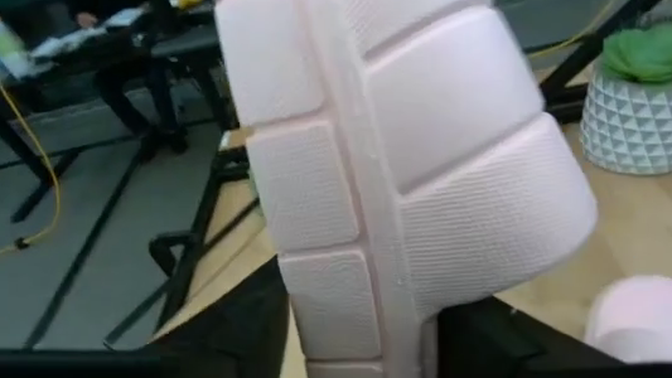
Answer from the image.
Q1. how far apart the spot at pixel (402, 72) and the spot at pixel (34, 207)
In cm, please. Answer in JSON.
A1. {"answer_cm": 324.6}

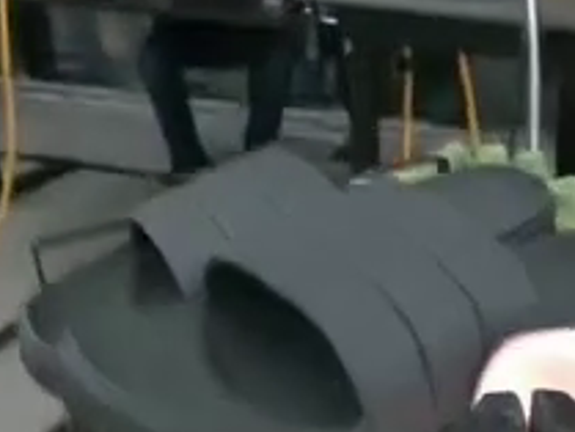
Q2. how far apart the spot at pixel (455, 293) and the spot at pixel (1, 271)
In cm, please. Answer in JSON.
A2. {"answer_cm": 275.9}

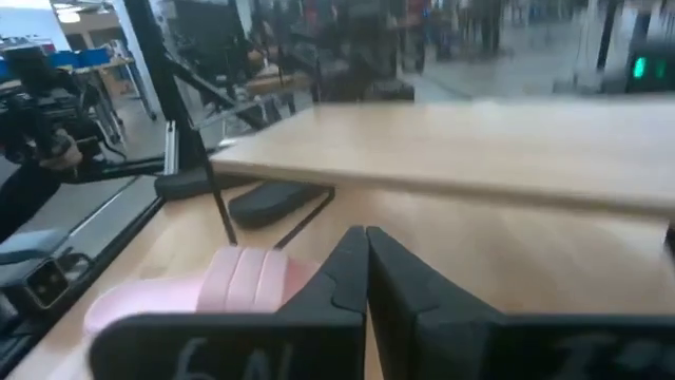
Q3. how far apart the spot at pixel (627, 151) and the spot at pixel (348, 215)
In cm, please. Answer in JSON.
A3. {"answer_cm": 32.4}

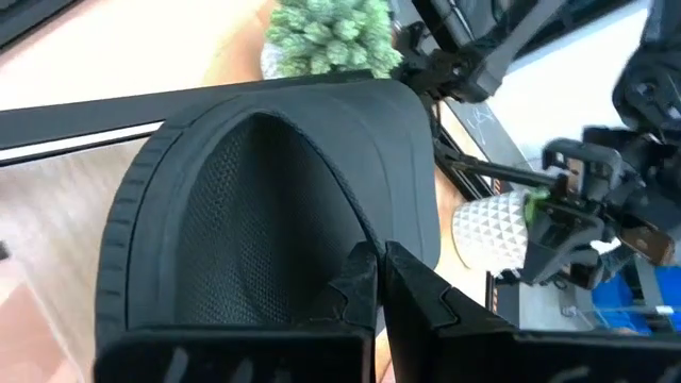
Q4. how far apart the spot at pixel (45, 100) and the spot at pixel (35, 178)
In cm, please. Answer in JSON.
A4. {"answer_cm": 6.0}

